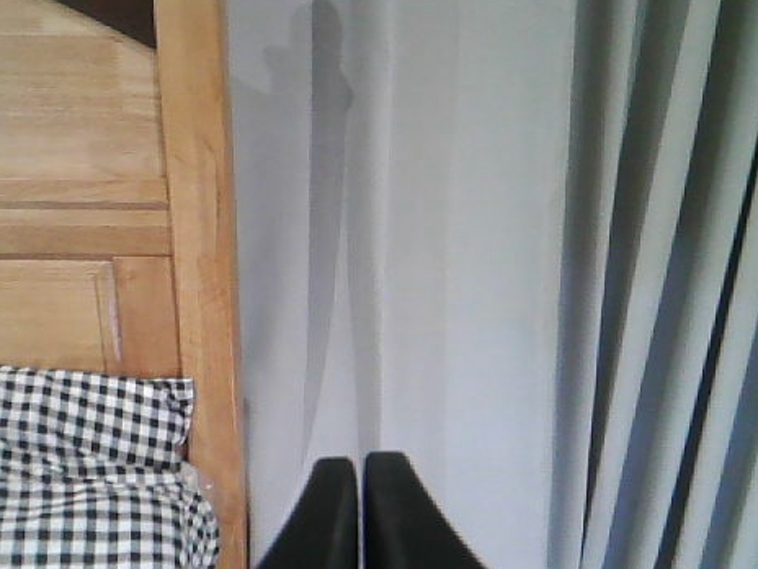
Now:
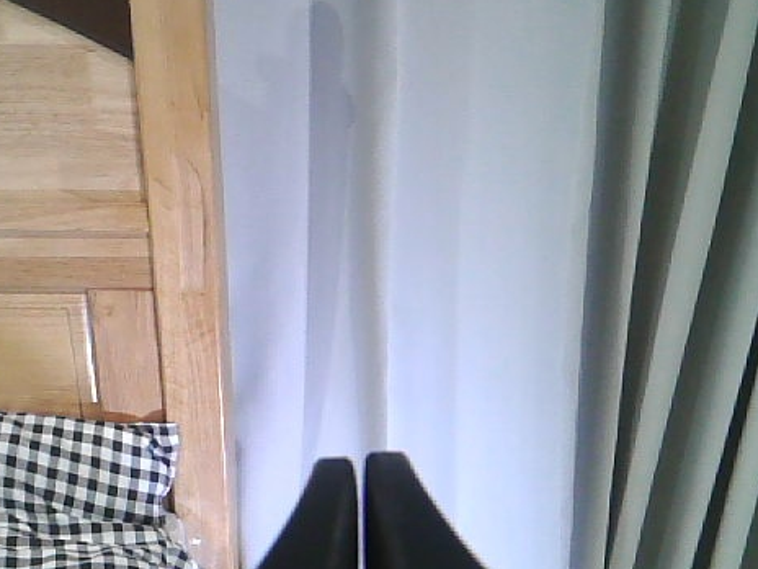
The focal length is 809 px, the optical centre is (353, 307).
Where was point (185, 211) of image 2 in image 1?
[201, 185]
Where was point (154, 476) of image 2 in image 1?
[171, 426]
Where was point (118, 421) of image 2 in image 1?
[139, 376]
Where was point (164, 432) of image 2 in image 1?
[180, 387]
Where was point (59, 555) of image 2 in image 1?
[89, 489]
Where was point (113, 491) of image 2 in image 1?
[135, 438]
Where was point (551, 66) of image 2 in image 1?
[530, 57]
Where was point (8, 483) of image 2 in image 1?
[42, 429]
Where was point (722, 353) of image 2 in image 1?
[691, 324]
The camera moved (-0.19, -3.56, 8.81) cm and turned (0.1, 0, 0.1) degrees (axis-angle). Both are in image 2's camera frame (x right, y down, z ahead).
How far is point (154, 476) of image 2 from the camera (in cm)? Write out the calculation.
Same point in image 1: (171, 426)
Lens distortion: small
Corrected for the turn = (171, 426) rotated by (-0.1, 0, -0.1) degrees = (171, 428)
Parallax in y = 428 − 476 = -48 px
Pixels from centre = 428 − 307 = 121 px
Depth = (focal length × move down − pixels from centre × move ahead) / parallax = (809 × (-3.56) − 121 × 8.81) / (-48) = (-2880.04 − 1066.01) / (-48) = -3946.05 / (-48) = 82.2 cm
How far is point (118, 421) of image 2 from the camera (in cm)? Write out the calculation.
Same point in image 1: (139, 376)
Lens distortion: small
Corrected for the turn = (139, 376) rotated by (-0.1, 0, -0.1) degrees = (139, 378)
Parallax in y = 378 − 421 = -43 px
Pixels from centre = 378 − 307 = 71 px
Depth = (focal length × move down − pixels from centre × move ahead) / parallax = (809 × (-3.56) − 71 × 8.81) / (-43) = (-2880.04 − 625.51) / (-43) = -3505.55 / (-43) = 81.5 cm
